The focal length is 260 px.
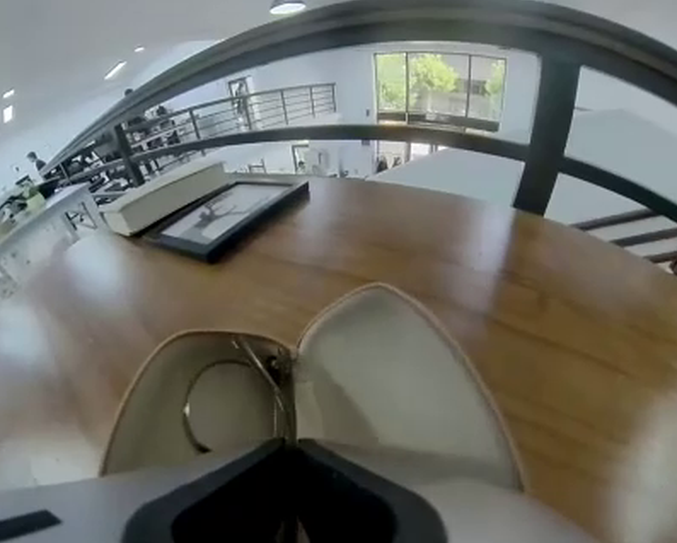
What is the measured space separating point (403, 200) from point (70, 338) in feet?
1.35

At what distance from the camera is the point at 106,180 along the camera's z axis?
9.708 ft

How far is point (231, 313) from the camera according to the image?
187 mm

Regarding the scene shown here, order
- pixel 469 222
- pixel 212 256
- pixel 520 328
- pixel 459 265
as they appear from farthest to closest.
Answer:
pixel 469 222 > pixel 212 256 > pixel 459 265 > pixel 520 328

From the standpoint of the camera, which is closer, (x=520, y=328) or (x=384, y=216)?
(x=520, y=328)

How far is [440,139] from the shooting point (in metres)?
0.45

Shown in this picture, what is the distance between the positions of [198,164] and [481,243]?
0.48m

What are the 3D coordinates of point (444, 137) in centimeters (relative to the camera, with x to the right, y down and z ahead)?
(19.1, -24.0, 44.1)

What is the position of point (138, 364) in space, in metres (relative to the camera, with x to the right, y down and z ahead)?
(-0.149, 0.067, 0.150)

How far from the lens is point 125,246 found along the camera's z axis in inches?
12.23

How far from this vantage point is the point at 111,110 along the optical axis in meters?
0.72

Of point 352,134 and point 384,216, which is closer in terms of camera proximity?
point 384,216

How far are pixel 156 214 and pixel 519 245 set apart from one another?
479mm

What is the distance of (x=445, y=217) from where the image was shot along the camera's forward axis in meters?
0.29

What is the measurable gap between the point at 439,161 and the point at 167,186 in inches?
76.53

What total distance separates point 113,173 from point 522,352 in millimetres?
4831

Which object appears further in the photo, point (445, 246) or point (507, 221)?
point (507, 221)

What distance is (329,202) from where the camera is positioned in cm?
33.5

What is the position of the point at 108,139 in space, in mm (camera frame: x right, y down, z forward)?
(-3292, -2139, 2805)

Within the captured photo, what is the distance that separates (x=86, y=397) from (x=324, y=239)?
0.829 feet

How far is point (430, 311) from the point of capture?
0.544 feet

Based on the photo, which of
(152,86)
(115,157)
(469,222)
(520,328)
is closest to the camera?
(520,328)

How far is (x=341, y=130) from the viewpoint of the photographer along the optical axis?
1.719ft
